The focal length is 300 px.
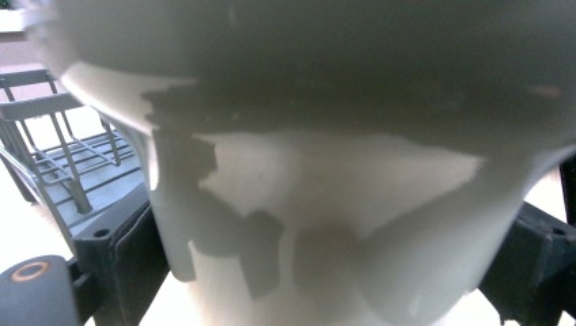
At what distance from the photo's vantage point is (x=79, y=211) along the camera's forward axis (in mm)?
207

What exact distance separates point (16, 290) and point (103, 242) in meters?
0.015

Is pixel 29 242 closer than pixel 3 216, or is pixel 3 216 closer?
pixel 29 242

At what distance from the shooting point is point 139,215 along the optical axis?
7.1 cm

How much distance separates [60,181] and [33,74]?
85mm

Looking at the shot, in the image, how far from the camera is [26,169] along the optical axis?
0.185 meters

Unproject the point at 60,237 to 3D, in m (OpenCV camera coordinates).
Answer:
(-0.163, 0.053, 0.210)

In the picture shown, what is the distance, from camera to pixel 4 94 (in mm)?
214

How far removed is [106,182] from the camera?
0.779ft

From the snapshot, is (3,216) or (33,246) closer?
(33,246)

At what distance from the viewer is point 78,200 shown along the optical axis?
20.5 centimetres

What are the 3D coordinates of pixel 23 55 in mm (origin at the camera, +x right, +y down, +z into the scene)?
(-1126, -462, 1248)

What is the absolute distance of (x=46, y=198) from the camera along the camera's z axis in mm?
182

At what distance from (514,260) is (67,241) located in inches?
9.22

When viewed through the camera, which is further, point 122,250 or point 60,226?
point 60,226

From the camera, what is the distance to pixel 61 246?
7.94 inches
